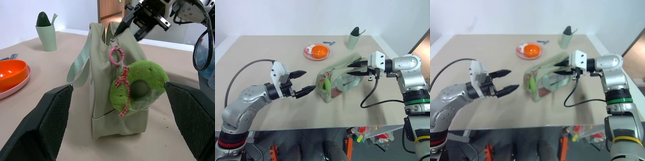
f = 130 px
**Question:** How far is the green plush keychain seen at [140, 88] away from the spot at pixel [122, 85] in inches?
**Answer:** 0.9 inches

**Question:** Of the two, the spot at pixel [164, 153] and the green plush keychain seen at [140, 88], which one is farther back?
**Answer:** the spot at pixel [164, 153]

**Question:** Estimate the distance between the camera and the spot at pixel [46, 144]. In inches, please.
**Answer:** Roughly 2.4 inches from the viewpoint.

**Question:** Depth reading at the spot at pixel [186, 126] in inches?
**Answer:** About 3.0 inches.

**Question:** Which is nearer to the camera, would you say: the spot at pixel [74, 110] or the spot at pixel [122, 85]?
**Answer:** I'd say the spot at pixel [122, 85].

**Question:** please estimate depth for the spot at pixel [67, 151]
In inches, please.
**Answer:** Roughly 8.3 inches from the viewpoint.

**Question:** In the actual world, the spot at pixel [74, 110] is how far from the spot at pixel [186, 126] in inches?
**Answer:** About 9.4 inches, straight-line.

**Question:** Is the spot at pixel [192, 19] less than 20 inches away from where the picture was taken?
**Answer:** Yes

